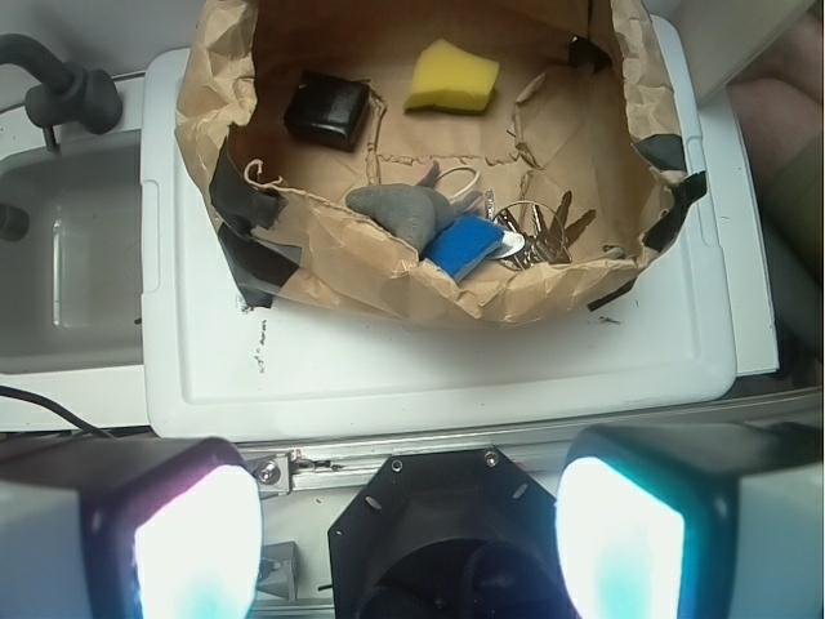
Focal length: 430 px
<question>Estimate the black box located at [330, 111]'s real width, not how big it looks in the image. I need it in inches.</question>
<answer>Close to 2.0 in.</answer>
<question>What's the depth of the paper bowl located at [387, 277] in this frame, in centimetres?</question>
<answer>The depth is 17.9 cm.</answer>
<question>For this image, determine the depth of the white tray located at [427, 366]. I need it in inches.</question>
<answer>Maybe 11.4 in.</answer>
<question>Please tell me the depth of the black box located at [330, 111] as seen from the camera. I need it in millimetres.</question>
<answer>Its depth is about 284 mm.</answer>
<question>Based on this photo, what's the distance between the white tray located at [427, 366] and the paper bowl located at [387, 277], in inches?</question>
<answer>Around 4.9 in, point to point.</answer>
